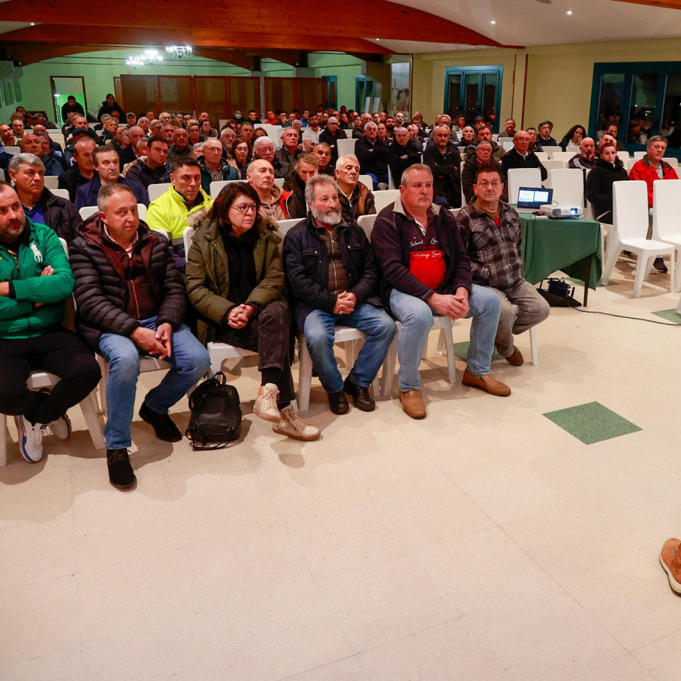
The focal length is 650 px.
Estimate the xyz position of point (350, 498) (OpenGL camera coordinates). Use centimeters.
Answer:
(4, -61, -252)

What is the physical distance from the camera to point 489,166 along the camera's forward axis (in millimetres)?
3510

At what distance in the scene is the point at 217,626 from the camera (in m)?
1.92

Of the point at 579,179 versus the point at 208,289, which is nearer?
the point at 208,289

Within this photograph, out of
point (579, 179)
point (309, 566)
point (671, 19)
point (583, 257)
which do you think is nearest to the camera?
point (309, 566)

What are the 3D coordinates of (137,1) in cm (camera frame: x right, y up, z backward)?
(-316, 529, -1019)

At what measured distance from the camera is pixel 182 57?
20141 mm

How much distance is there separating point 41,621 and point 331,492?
108cm

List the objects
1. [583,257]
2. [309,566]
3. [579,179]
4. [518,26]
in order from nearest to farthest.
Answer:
1. [309,566]
2. [583,257]
3. [579,179]
4. [518,26]

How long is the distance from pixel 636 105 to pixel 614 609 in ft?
39.5

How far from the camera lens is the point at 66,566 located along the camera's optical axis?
216 cm

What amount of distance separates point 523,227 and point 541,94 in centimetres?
1087

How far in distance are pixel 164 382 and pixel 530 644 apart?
1.78 meters

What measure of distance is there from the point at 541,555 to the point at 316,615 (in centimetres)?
80

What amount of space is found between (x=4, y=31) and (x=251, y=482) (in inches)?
545

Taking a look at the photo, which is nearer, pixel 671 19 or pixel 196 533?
pixel 196 533

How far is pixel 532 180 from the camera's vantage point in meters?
5.45

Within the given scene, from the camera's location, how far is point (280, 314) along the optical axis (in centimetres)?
293

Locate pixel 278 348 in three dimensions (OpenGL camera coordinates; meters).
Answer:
(-0.27, -0.03, -2.88)

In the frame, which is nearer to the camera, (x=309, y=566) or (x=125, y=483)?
(x=309, y=566)

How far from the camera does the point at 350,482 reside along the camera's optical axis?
262cm

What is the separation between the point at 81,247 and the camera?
2.76 m

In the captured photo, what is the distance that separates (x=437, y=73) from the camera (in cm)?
1658
